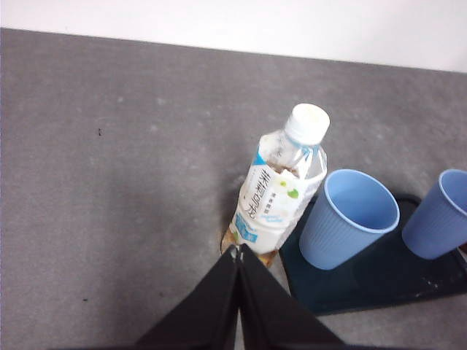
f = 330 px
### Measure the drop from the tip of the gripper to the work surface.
I'd estimate 0.240 meters.

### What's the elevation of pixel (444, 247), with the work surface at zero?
It's 0.042 meters up.

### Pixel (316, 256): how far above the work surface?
Its height is 0.030 meters.

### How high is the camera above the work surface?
The camera is at 0.349 meters.

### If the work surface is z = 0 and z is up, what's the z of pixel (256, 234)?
Its height is 0.083 meters.

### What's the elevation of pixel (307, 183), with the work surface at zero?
It's 0.163 meters up.

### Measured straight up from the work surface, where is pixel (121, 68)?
It's 0.000 meters up.

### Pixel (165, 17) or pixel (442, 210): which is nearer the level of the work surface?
It's pixel (165, 17).

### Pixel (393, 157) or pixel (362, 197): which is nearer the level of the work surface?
It's pixel (393, 157).

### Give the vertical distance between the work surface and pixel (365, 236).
It's 0.101 meters up.

